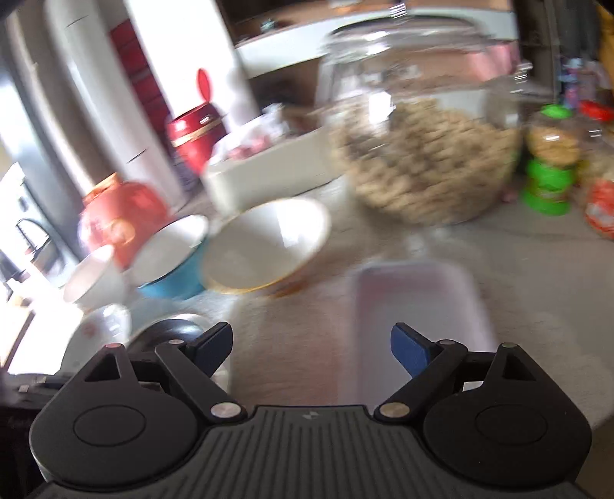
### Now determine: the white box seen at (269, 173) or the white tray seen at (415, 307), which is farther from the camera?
the white box

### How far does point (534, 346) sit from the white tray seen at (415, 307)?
around 13.2cm

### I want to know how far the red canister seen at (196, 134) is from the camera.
around 111.1cm

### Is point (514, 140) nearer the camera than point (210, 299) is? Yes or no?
yes

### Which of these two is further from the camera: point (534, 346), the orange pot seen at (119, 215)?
the orange pot seen at (119, 215)

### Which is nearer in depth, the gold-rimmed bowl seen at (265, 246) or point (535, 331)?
point (535, 331)

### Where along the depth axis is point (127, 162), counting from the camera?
around 135.9cm

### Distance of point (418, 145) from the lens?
around 30.2cm

